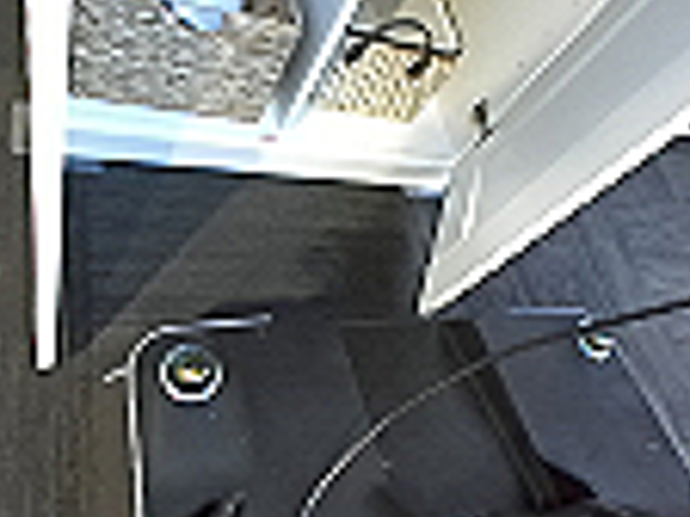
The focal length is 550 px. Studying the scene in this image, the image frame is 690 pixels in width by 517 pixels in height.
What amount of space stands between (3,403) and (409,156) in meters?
0.810

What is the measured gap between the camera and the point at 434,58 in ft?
3.364

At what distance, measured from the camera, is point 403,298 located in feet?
3.361

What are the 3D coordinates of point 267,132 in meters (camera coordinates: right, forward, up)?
(-0.136, 0.971, 0.221)

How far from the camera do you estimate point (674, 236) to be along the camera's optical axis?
5.006ft

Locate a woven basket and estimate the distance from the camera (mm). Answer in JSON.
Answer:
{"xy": [181, 46], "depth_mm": 788}

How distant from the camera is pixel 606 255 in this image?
4.467 feet

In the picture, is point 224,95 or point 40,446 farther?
point 224,95

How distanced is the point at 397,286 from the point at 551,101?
39.7 centimetres

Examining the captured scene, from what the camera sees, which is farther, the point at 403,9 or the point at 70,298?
the point at 403,9

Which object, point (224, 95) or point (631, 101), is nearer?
point (631, 101)

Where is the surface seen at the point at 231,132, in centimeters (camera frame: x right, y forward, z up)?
(-19.4, 93.9, 21.5)

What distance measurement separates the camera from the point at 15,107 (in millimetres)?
864

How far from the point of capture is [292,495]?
46.8 centimetres

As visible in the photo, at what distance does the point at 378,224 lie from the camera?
109.2 cm

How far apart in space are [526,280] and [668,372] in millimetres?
386

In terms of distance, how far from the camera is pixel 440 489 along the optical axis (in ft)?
1.834

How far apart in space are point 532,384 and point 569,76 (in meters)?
0.473
